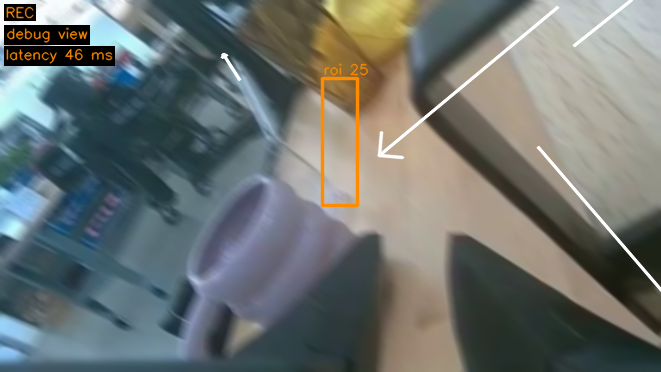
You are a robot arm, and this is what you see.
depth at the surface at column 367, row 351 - 7 cm
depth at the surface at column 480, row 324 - 9 cm
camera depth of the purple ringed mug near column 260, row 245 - 29 cm
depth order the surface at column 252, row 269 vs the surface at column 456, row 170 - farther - the surface at column 456, row 170
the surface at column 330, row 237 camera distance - 32 cm
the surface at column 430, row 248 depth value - 32 cm
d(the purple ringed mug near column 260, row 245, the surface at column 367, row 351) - 22 cm
